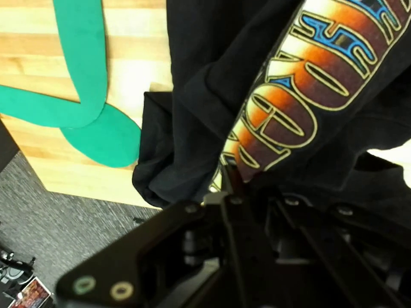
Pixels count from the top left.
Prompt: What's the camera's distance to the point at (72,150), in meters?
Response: 0.456

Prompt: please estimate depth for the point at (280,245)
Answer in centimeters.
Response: 12.4

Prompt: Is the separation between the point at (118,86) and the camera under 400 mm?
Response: yes

